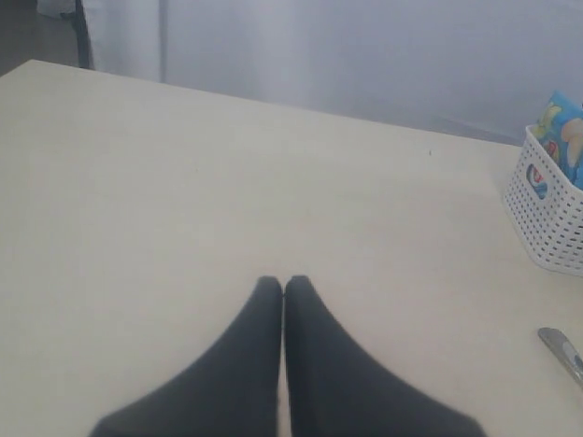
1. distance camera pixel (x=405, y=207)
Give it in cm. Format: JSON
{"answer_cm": 52.6}
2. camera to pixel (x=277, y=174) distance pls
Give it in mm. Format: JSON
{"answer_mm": 540}
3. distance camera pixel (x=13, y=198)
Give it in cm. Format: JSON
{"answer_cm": 42.7}
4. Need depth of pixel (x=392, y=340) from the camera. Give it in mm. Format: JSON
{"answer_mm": 368}
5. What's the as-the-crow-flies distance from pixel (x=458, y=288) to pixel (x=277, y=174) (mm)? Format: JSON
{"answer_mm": 233}
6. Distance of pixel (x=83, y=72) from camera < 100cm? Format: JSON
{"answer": true}
